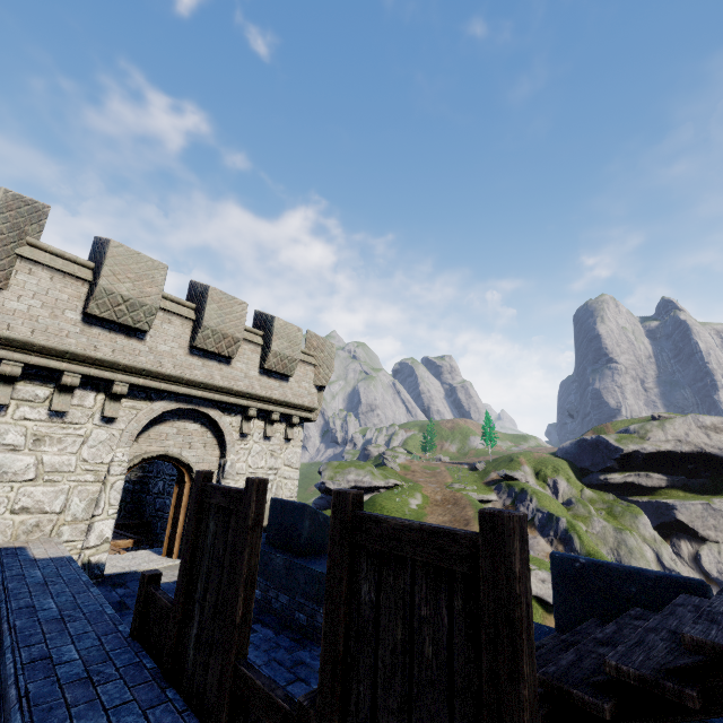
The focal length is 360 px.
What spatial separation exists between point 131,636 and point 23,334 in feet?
21.6

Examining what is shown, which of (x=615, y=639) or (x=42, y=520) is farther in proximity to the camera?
(x=42, y=520)

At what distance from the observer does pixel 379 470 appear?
62.4 metres

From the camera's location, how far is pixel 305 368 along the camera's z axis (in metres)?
14.0

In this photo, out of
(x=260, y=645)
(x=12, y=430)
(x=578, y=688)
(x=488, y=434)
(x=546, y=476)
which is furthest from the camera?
(x=488, y=434)

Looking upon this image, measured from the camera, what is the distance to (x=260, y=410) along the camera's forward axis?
12.5 metres

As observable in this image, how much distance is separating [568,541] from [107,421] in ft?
161

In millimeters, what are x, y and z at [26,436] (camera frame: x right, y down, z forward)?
(-6956, 1560, 7508)

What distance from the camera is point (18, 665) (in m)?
3.16

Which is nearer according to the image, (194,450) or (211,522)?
(211,522)

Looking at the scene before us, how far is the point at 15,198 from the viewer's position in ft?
23.4

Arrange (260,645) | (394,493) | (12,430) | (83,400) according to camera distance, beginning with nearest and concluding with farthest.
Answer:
(260,645)
(12,430)
(83,400)
(394,493)

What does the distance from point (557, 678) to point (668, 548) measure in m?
65.5

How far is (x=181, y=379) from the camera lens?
9852 mm

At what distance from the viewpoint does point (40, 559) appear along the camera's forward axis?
6113 millimetres

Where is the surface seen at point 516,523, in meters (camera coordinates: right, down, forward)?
(0.61, 0.64, 1.43)

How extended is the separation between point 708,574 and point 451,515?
38.3m

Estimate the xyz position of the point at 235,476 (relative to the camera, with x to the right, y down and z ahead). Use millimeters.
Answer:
(-3920, 3568, 11250)

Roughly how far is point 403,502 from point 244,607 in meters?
50.5

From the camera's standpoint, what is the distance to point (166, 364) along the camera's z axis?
9.58m

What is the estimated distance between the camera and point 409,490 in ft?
177

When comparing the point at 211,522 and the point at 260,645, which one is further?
the point at 260,645

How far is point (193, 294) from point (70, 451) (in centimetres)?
504
